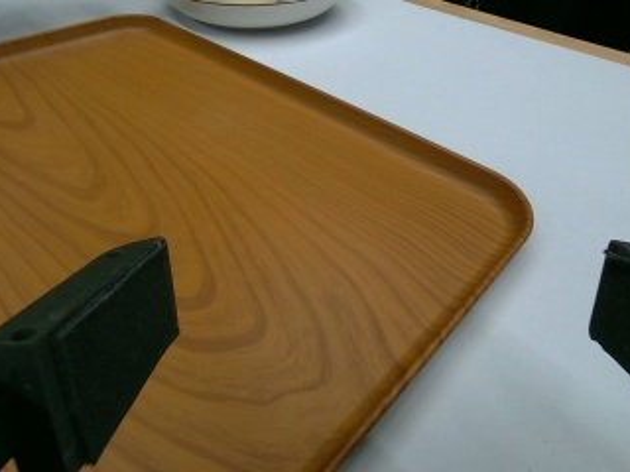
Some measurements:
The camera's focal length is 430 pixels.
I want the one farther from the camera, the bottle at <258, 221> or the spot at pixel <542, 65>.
not in this picture

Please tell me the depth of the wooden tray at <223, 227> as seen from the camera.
220 mm

